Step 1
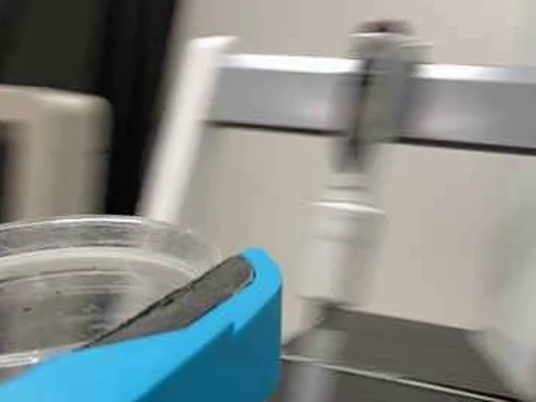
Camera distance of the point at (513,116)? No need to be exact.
Depth: 38 centimetres.
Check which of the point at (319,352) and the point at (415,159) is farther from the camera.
The farther one is the point at (415,159).
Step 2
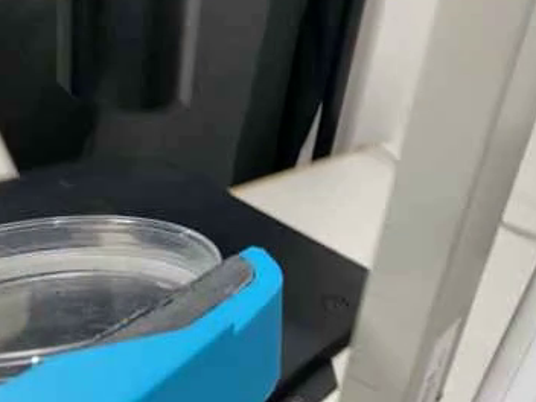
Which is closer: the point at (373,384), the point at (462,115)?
I'd say the point at (462,115).
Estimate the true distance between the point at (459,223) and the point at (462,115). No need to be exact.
The distance is about 3 centimetres.
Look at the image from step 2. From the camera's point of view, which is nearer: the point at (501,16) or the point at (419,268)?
Should be the point at (501,16).
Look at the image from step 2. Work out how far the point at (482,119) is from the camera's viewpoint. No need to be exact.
That's 18 centimetres.
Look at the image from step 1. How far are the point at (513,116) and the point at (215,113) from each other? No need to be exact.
Approximately 20 centimetres.
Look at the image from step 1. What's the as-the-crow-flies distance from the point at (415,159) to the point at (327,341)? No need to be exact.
Estimated: 67 centimetres.
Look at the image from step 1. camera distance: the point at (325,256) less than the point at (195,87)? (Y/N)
Y
